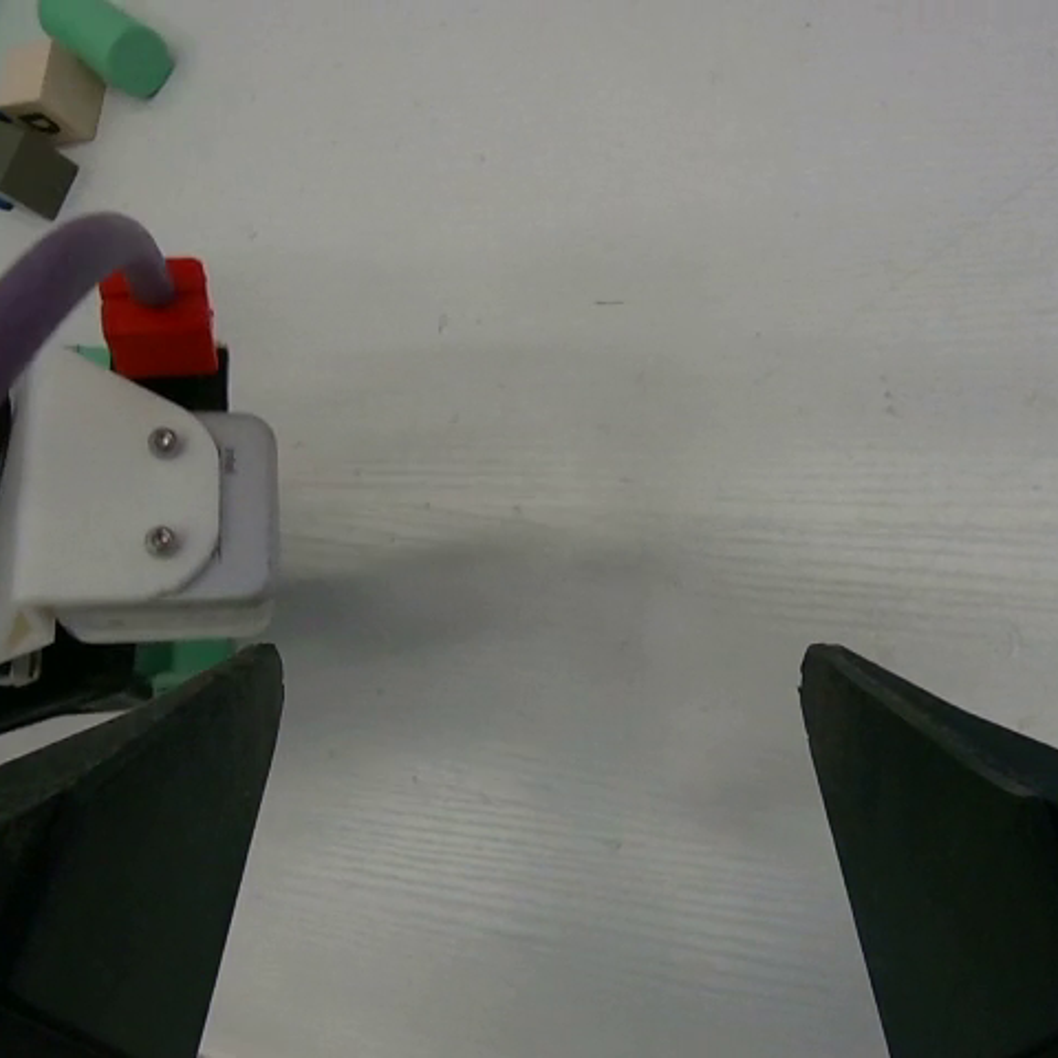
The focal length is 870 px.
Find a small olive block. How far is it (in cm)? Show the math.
Pixel: (14, 164)
Edge pixels: (6, 197), (35, 133)
Apparent size = √((35 - 6)² + (197 - 133)²) = 70 px
Actual size ≈ 3.1 cm
Distance from the camera = focal length × actual size / apparent size = 870 × 3.1 / 70 = 38.5 cm
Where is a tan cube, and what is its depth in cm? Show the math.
Pixel: (47, 89)
Edge pixels: (33, 127), (72, 56)
Apparent size = √((72 - 33)² + (127 - 56)²) = 81 px
Actual size ≈ 3.6 cm
Distance from the camera = focal length × actual size / apparent size = 870 × 3.6 / 81 = 38.7 cm
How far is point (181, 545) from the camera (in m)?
0.151
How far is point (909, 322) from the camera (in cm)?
25.9
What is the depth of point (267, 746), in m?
0.143
